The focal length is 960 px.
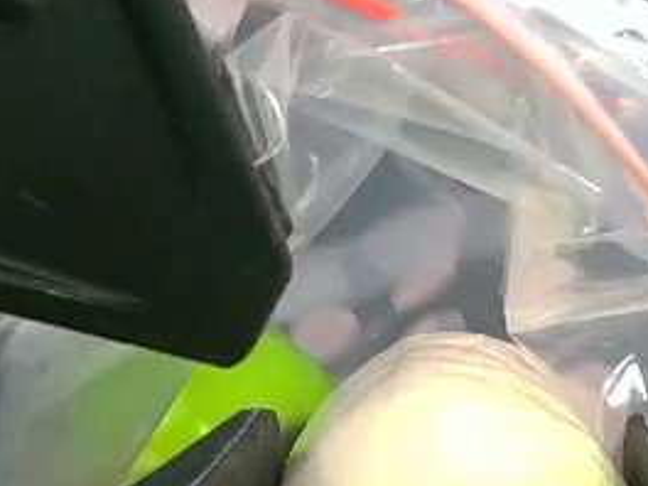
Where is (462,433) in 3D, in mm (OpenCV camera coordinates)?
(17, 23, 113)

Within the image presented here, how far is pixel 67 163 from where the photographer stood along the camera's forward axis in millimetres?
81

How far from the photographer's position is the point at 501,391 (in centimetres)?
12.2

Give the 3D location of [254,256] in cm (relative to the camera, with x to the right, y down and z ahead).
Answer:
(-0.6, 0.1, 9.0)

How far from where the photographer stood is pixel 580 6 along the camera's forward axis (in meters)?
0.518

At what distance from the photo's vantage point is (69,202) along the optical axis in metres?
0.083

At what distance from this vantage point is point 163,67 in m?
0.080

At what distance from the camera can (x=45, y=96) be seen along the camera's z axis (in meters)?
0.079

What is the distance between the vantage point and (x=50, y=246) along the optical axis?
0.084m

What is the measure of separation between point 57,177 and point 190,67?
14 millimetres

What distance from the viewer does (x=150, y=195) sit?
0.085m

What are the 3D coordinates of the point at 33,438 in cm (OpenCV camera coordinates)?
(-9.3, 6.3, 32.1)

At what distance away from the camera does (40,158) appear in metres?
0.081
